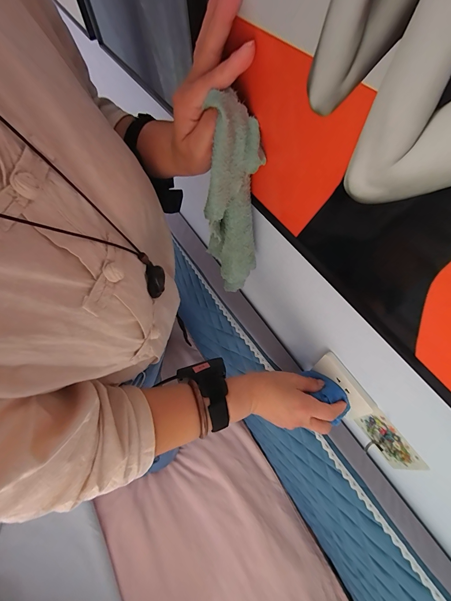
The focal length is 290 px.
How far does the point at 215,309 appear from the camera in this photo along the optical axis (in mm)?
614

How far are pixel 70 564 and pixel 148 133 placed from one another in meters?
0.840

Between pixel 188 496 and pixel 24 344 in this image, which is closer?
pixel 24 344

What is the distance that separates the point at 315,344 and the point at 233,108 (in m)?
0.304

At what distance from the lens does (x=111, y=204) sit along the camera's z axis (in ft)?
0.798

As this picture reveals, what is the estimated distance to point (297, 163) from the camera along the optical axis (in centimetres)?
28.8

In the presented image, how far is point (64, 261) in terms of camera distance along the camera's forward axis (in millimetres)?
206

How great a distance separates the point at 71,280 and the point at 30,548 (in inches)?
29.96

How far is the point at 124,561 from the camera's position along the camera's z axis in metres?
0.642

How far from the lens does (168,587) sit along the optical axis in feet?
2.015

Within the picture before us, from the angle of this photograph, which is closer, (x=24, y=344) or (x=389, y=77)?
(x=389, y=77)

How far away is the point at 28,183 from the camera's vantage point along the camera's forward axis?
0.177 metres

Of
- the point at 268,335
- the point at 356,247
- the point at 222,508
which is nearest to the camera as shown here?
the point at 356,247

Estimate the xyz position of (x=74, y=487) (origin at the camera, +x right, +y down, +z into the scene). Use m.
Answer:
(-0.133, 0.165, 0.251)

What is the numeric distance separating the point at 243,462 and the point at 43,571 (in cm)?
47.6

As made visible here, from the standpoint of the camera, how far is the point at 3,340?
0.553ft

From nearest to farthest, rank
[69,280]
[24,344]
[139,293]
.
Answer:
1. [24,344]
2. [69,280]
3. [139,293]

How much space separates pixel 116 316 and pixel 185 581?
27.76 inches

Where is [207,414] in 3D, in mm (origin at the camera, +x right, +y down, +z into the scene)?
(-22, 136, 341)

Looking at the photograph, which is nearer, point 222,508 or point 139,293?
point 139,293

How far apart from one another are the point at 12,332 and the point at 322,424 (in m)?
0.350

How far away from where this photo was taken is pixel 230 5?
0.196 meters

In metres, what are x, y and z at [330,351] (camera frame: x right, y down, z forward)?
(0.139, 0.067, 0.379)
